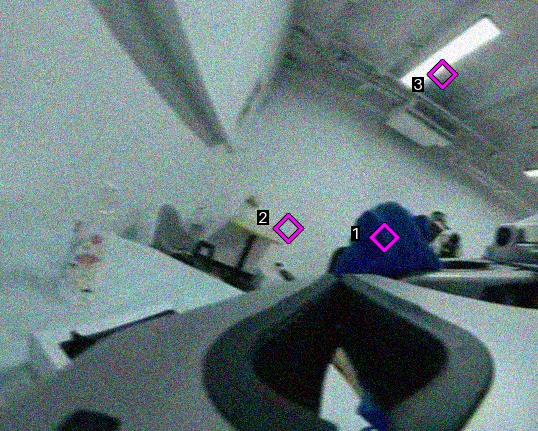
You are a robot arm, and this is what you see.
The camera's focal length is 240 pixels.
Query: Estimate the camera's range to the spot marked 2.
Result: 3.17 meters
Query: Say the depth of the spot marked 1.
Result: 0.14 meters
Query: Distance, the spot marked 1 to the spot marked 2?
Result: 3.04 meters
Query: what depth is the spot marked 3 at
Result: 2.10 meters
